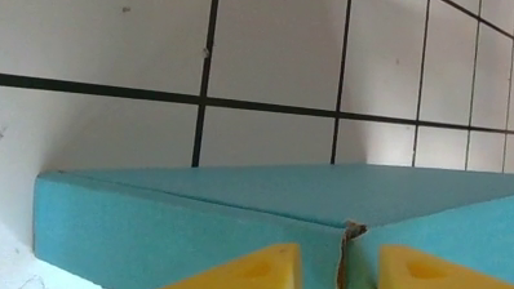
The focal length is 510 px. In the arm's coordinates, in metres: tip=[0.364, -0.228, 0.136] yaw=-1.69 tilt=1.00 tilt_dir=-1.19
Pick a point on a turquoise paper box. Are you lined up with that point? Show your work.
Turquoise paper box: pixel (133, 232)
Going straight down, the gripper lands at: (318, 262)
Error right in the picture ≈ 0.004 m
Error up in the picture ≈ -0.010 m, ignoring height (the point only appears above the landing spot because of the viewpoint)
Picture right, in the arm's axes = (cos(yaw), sin(yaw)) = (cos(-1.69), sin(-1.69)) = (-0.119, -0.993)
Picture up, in the arm's axes = (-sin(yaw), cos(yaw)) = (0.993, -0.119)
Move = error right × picture right + error up × picture up = 0.004 × (-0.119, -0.993) + (-0.010) × (0.993, -0.119) = (-0.010, -0.003) m
Target = tip + move = (0.364, -0.228) + (-0.010, -0.003) = (0.354, -0.231) m
Distance to move = √((-0.010)² + (-0.003)²) = 0.010 m
Lined up (within 0.02 m)? 0.010 < 0.02, so yes
